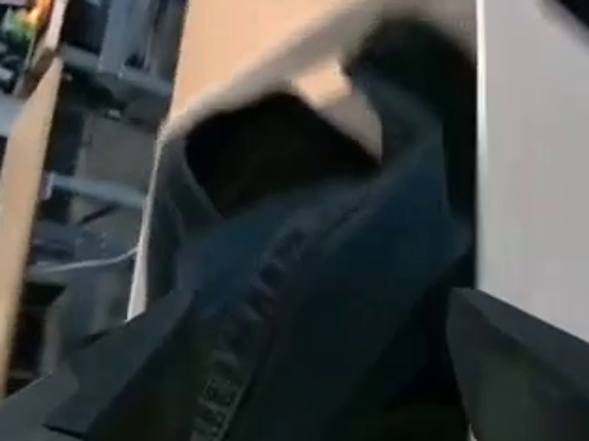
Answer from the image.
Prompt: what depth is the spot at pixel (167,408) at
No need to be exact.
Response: About 0.08 m from the camera.

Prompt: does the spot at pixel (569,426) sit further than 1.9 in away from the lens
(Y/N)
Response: Y

